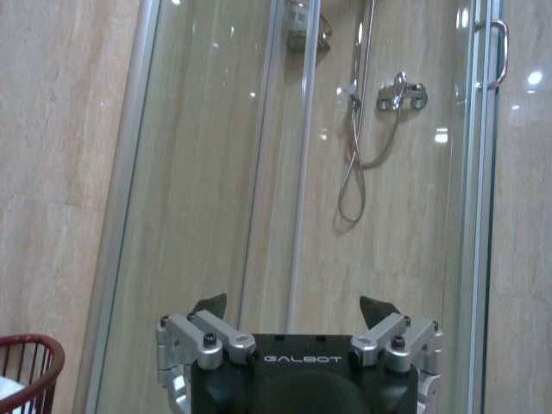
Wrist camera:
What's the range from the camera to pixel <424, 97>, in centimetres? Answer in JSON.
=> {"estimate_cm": 124.3}
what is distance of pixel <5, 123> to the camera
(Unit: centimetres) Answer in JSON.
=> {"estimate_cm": 52.3}
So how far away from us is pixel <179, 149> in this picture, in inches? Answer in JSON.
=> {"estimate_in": 28.4}
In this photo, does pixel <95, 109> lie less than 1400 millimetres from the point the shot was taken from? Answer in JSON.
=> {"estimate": true}
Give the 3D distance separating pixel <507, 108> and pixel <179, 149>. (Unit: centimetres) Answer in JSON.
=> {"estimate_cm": 119.9}
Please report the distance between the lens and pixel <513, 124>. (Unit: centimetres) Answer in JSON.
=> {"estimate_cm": 107.4}
